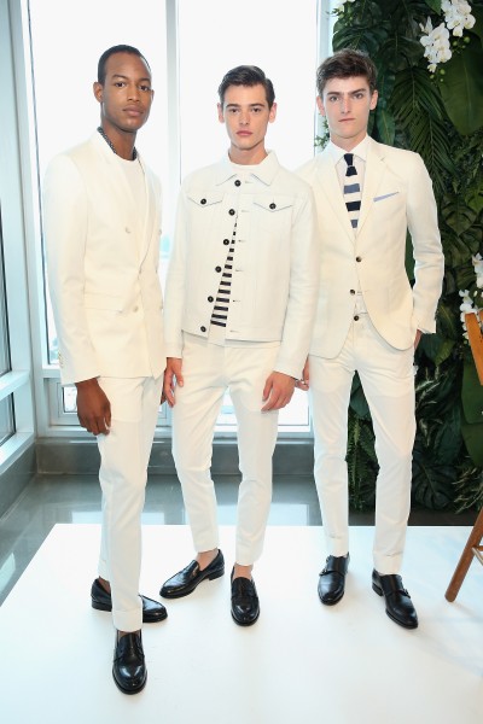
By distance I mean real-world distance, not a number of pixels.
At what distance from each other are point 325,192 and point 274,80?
1.91 metres

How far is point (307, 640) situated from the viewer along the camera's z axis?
2.42 m

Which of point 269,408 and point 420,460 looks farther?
point 420,460

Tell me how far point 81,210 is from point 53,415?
8.54 ft

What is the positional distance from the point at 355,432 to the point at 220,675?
1.64m

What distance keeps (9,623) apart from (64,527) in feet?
2.56

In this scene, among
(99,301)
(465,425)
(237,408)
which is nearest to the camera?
(99,301)

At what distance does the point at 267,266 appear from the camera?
7.75 ft

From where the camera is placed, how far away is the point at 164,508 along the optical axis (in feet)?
12.6

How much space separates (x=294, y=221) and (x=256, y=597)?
51.1 inches

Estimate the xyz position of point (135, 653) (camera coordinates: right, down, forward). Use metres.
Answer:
(-0.32, 0.88, 2.23)

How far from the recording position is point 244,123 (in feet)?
7.37

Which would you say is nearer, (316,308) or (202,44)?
(316,308)

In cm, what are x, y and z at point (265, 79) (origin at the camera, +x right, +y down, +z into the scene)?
(7, -87, 226)

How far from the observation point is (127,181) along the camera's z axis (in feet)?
6.98

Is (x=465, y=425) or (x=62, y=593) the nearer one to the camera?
(x=62, y=593)

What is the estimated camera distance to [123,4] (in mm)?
3986

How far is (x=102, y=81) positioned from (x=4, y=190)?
2128 millimetres

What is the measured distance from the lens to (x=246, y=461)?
252 cm

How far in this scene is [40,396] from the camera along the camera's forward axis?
4340 mm

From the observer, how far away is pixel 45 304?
430cm

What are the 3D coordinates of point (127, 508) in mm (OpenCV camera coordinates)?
(-337, 434, 2186)

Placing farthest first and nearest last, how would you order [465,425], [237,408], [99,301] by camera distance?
[465,425]
[237,408]
[99,301]
